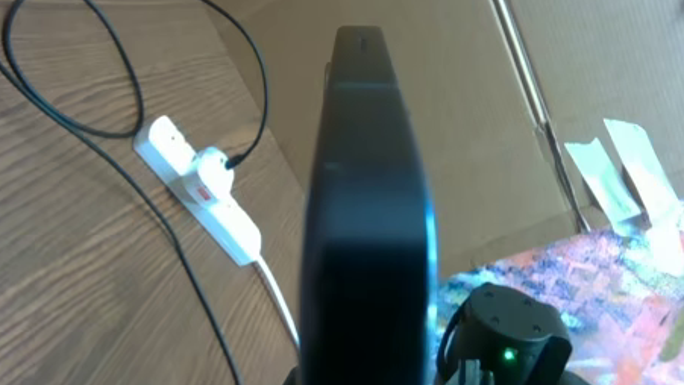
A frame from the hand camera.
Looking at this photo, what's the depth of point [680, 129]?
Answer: 805 millimeters
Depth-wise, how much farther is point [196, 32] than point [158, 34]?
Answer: 112 millimeters
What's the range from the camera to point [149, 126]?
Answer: 526 millimeters
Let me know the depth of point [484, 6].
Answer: 791 millimeters
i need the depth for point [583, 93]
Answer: 810 millimeters
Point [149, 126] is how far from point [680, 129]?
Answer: 800 millimeters
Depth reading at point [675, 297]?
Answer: 919 millimeters
